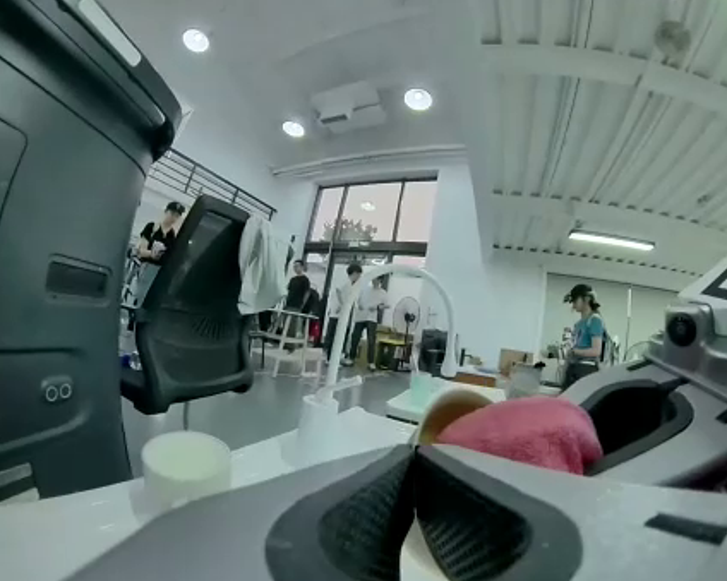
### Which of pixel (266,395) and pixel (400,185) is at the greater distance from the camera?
pixel (400,185)

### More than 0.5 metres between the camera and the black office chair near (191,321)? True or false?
True

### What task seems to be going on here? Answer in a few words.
Wiping a cup with a cloth

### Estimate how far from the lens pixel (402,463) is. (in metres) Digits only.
0.08

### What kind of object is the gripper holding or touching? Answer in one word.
Cup

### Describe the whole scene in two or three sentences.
A wide-angle view shows a white tabletop with a pale cup, a white curved fixture like a faucet or lamp, and a pinkish-red cloth near the dark-padded gripper. Behind it is a bright, high-ceilinged room with a black mesh office chair that has a light garment hanging on it. Several people stand in the background near tall windows, a standing fan and other equipment.

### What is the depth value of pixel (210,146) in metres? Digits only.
4.84

